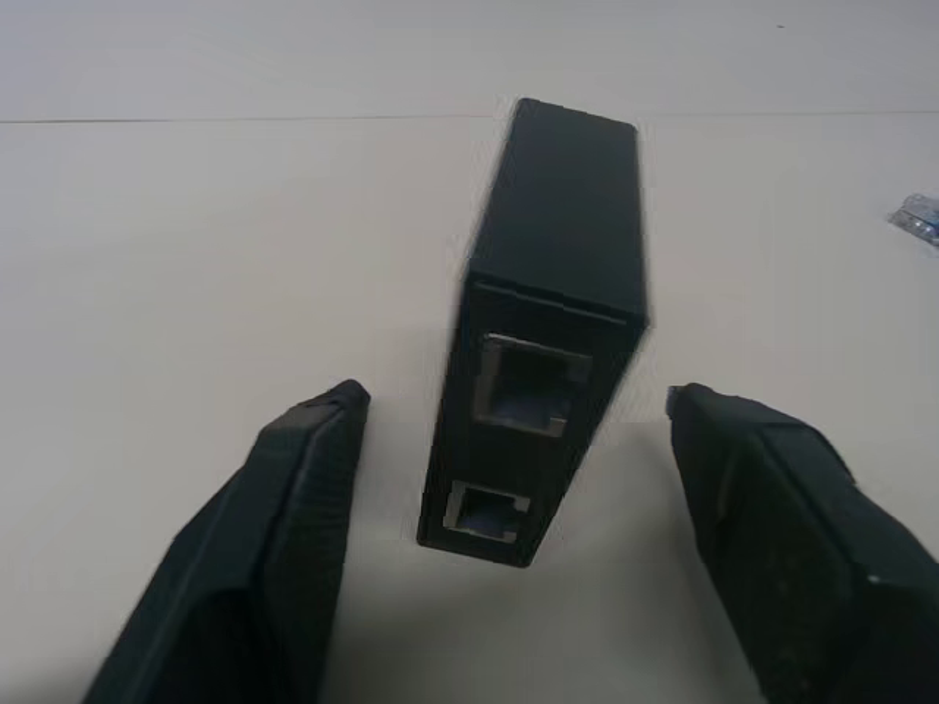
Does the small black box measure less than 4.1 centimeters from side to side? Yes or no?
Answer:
Yes.
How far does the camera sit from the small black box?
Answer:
6.1 centimeters.
